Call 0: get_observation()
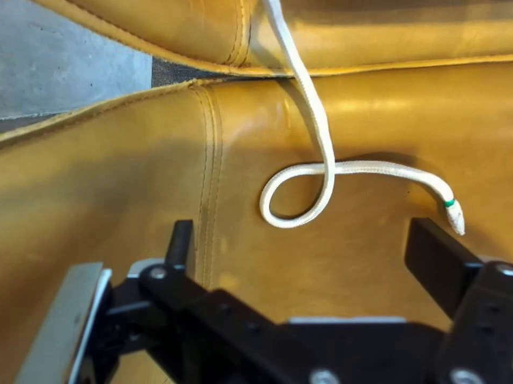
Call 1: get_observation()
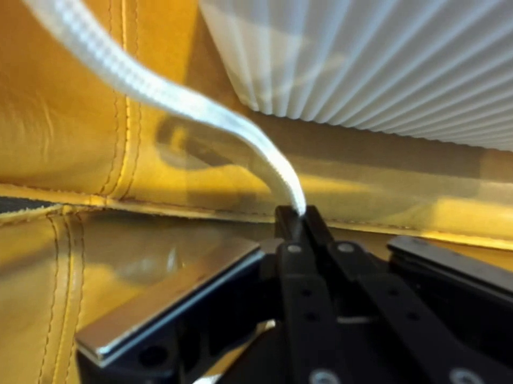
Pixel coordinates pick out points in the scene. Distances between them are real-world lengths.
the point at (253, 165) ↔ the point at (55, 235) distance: 94 millimetres
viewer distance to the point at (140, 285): 185 millimetres
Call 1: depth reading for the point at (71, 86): 136 millimetres
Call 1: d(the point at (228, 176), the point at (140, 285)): 67 millimetres
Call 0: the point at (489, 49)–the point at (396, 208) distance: 114 millimetres
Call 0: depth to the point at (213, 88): 241 millimetres
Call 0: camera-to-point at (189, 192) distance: 239 millimetres
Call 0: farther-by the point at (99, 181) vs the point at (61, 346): 76 millimetres
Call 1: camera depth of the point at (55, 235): 163 millimetres
